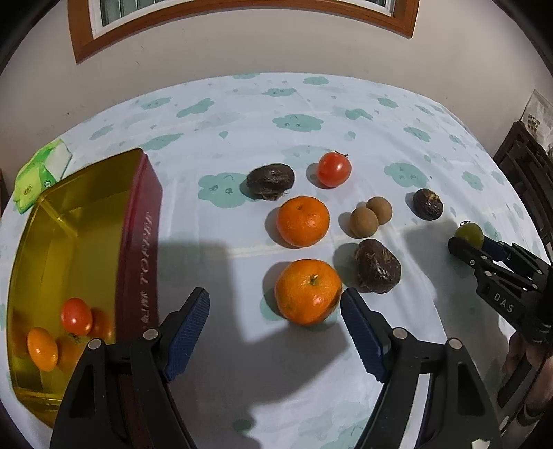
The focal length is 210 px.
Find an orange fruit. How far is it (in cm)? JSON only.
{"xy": [308, 289], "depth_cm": 11.4}
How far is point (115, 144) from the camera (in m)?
0.244
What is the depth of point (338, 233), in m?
0.171
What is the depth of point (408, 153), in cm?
24.3
